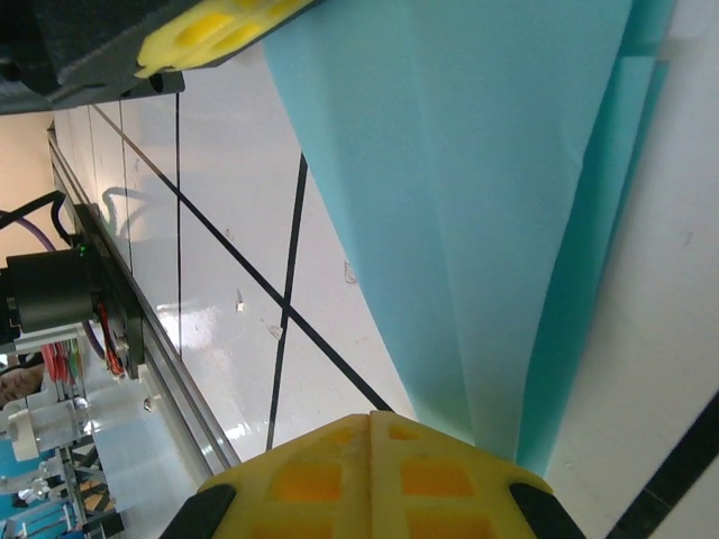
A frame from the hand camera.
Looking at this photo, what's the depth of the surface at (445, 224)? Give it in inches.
3.3 inches

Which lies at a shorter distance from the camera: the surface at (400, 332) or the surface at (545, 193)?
the surface at (545, 193)

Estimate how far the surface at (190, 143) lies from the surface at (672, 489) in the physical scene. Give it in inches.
7.3 inches

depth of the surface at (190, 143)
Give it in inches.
7.1 inches

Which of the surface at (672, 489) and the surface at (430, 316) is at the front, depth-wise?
the surface at (672, 489)

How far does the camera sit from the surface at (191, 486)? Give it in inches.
11.0 inches

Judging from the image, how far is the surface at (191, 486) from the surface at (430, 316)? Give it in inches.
10.1 inches

